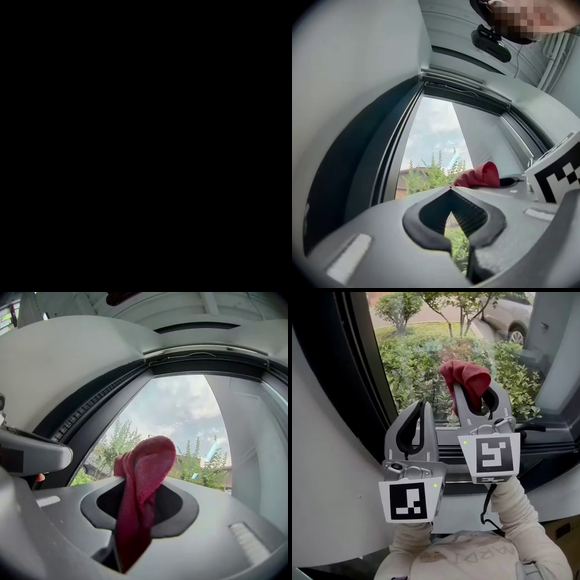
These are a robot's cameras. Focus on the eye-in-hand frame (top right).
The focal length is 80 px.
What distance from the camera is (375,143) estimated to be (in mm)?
109

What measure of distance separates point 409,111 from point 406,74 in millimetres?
155

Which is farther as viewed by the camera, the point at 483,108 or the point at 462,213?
the point at 483,108

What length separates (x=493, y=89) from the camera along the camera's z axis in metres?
0.737

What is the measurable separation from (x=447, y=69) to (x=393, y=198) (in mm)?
1238

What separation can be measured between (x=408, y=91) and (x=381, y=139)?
8.89 inches

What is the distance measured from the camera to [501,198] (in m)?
0.058

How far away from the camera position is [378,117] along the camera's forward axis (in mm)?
134

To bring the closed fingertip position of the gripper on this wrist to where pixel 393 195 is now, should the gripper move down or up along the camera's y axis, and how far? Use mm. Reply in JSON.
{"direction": "down", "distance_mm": 36}

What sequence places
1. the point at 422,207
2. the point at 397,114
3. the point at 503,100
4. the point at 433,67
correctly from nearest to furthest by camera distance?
the point at 422,207
the point at 397,114
the point at 503,100
the point at 433,67

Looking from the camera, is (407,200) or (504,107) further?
(504,107)

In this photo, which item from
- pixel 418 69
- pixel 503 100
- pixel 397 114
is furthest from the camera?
pixel 503 100

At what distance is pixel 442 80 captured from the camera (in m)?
0.427

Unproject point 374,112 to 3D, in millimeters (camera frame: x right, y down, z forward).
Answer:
(-103, -51, 124)

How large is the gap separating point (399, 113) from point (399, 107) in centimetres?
2.5

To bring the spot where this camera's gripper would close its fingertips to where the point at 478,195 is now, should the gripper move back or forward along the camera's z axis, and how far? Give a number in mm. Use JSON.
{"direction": "back", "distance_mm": 32}

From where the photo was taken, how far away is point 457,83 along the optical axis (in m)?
0.448

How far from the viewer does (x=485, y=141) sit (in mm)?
869

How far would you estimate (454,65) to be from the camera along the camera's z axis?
2.664 ft

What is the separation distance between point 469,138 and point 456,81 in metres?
0.975

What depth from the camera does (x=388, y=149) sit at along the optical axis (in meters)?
0.115

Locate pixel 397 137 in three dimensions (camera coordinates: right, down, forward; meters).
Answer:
(-0.069, -0.011, 0.147)

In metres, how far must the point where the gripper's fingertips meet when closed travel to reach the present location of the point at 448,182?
2.216

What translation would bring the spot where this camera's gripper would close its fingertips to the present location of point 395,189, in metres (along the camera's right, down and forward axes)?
(-0.101, 0.027, 0.032)

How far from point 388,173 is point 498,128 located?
0.852 m

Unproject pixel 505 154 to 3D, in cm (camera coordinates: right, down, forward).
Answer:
(56.9, 8.9, 56.6)
